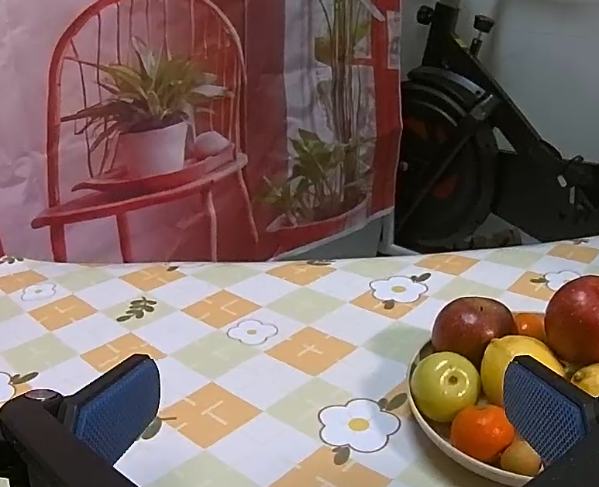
- Is pixel (505, 450) further back in the scene than pixel (551, 139)?
a: Yes b: No
- b
- is pixel (363, 168) nearer to camera compared to pixel (131, 291)
a: No b: Yes
- a
- Calculate the distance from pixel (505, 450) to pixel (131, 291).
a: 825 mm b: 396 mm
- b
- From where the camera is, is pixel (394, 374) the more distant one compared to pixel (138, 290)?
a: No b: Yes
- a
- I need the actual distance from pixel (346, 298) to pixel (551, 139), not the on-screen one.
a: 1253 mm b: 637 mm
- a
